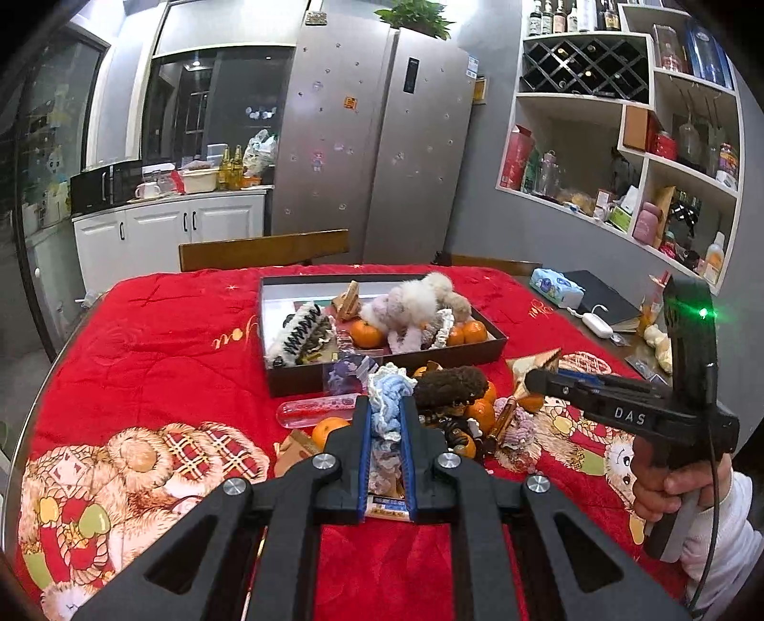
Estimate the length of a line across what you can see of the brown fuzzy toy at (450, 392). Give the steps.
True size ~ 3.1 cm
Opposite edges: (446, 369), (453, 405)
Size in pixels = sqrt((453 - 446)**2 + (405 - 369)**2) = 37 px
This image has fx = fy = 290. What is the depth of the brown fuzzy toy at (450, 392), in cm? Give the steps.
Depth = focal length * true size / size in pixels = 290 * 3.1 / 37 = 24.3 cm
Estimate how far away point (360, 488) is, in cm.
7.2
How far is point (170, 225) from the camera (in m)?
1.340
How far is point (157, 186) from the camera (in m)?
1.275
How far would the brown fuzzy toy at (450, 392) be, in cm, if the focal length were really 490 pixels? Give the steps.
Depth = focal length * true size / size in pixels = 490 * 3.1 / 37 = 41.1 cm
